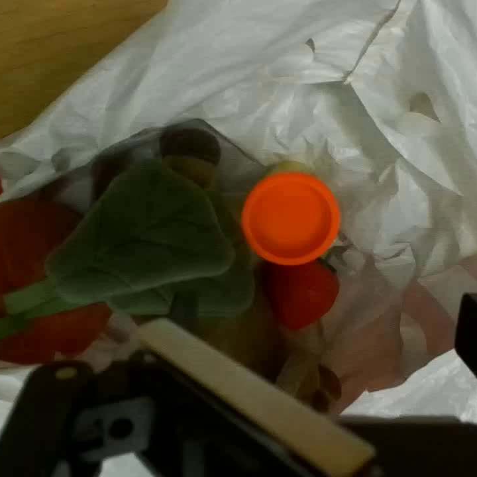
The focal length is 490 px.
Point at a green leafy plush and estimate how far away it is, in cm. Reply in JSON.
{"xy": [144, 232], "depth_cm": 21.0}
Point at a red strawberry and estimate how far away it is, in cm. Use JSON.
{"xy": [301, 297], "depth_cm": 29.5}
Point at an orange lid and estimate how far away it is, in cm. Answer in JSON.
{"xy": [290, 218], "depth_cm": 25.7}
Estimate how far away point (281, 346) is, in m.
0.318
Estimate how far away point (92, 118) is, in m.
0.229
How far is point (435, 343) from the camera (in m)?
0.263
